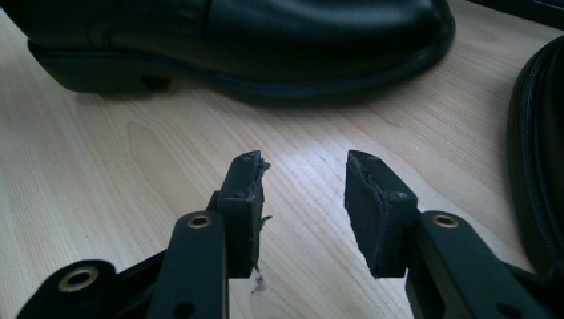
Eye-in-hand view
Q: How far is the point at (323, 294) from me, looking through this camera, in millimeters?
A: 145 millimeters
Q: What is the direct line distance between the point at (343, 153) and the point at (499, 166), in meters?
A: 0.084 meters
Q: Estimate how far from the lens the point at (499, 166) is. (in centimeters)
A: 15.6 centimeters
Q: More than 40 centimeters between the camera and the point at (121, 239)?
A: nope
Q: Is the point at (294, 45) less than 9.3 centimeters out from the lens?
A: nope
